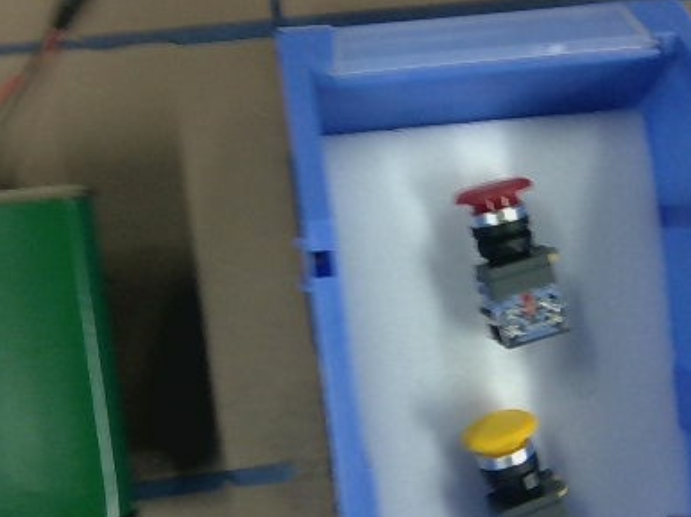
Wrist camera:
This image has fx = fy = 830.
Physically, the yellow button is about 35 millimeters in length.
